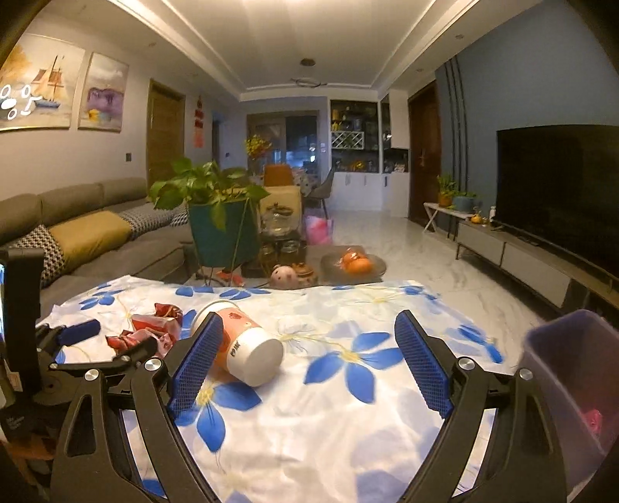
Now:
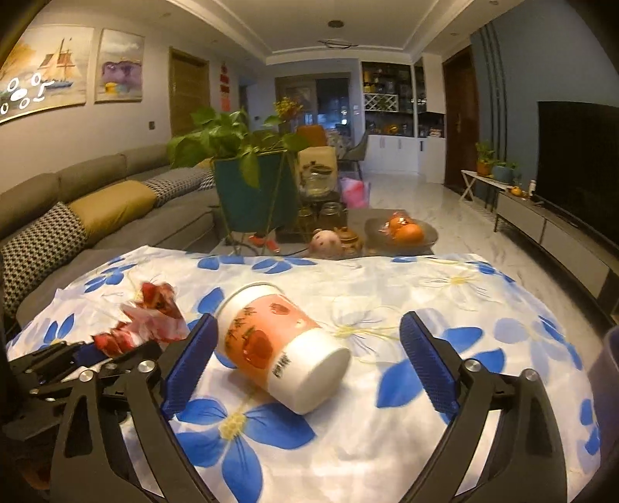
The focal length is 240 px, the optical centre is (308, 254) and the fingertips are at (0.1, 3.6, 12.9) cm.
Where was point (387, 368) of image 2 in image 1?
[314, 360]
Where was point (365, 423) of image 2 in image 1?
[295, 393]
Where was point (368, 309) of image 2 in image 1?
[305, 323]
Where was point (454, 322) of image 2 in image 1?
[367, 329]
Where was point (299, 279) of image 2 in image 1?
[255, 304]
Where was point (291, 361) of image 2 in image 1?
[241, 346]
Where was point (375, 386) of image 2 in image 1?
[304, 371]
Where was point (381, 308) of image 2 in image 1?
[315, 322]
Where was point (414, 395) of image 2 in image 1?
[331, 376]
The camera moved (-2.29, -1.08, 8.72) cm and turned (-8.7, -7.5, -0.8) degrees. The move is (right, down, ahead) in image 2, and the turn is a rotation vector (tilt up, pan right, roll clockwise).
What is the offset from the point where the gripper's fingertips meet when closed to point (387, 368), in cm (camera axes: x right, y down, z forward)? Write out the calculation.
In image 1: (314, 360)
Lens distortion: too large to triangulate
Estimated depth ≈ 15.6 cm
Right of the camera ≈ 5.8 cm
Down from the camera ≈ 8.5 cm
From the fingertips = (right, down, depth) - fingertips = (5.8, 8.5, 15.6) - (0.1, 3.6, 12.9) = (5.7, 4.9, 2.7) cm
Between the fingers? no
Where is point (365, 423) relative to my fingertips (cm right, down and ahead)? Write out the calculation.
In image 1: (295, 393)
Lens distortion: too large to triangulate
Estimated depth ≈ 12.0 cm
Right of the camera ≈ 3.6 cm
Down from the camera ≈ 10.6 cm
From the fingertips = (right, down, depth) - fingertips = (3.6, 10.6, 12.0) - (0.1, 3.6, 12.9) = (3.5, 7.0, -0.9) cm
Between the fingers? no
